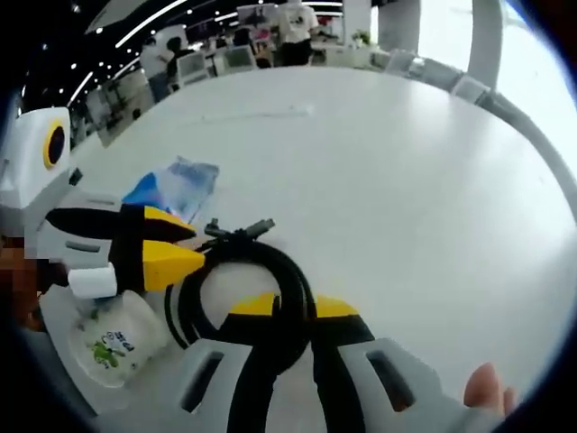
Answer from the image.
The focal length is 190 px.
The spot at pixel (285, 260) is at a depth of 14 cm.
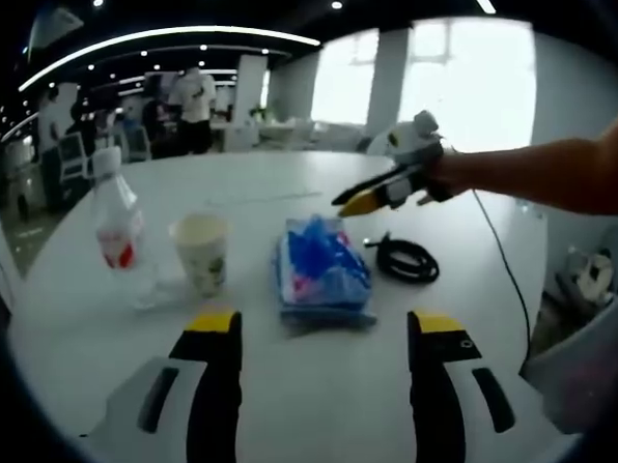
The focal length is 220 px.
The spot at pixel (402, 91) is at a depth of 228 cm.
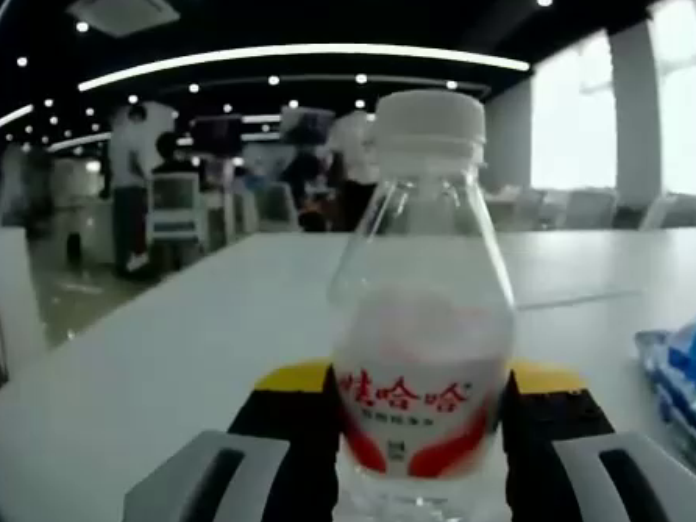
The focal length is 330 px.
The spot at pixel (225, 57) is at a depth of 357 cm.
